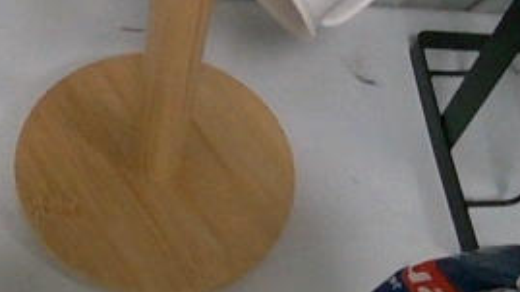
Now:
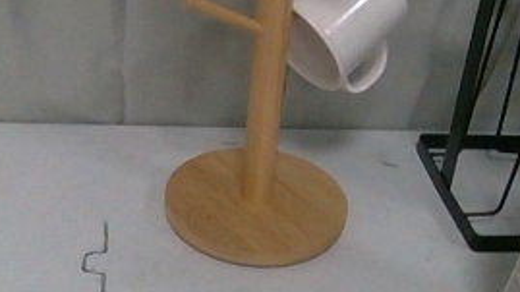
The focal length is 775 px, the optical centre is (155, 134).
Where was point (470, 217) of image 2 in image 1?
[473, 209]
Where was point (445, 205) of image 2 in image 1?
[441, 178]
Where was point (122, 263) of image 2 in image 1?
out of view
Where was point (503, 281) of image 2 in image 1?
out of view
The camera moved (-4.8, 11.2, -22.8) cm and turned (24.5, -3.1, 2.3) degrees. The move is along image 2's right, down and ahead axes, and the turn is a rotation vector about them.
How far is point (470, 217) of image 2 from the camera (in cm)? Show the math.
Same point in image 1: (473, 209)
Lens distortion: small
Corrected for the turn = (473, 209) rotated by (-24.5, 3.1, -2.3) degrees = (586, 572)
Parallax in y = 572 - 217 = 355 px
Pixels from centre = 572 - 134 = 438 px
Depth = (focal length * move down - pixels from centre * move ahead) / parallax = (775 * 11.2 - 438 * (-22.8)) / 355 = (8680 - (-9986.4)) / 355 = 18666.4 / 355 = 52.6 cm
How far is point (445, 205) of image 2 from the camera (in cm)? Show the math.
Same point in image 1: (441, 178)
Lens distortion: small
Corrected for the turn = (441, 178) rotated by (-24.5, 3.1, -2.3) degrees = (539, 532)
Parallax in y = 532 - 205 = 327 px
Pixels from centre = 532 - 134 = 398 px
Depth = (focal length * move down - pixels from centre * move ahead) / parallax = (775 * 11.2 - 398 * (-22.8)) / 327 = (8680 - (-9074.4)) / 327 = 17754.4 / 327 = 54.3 cm
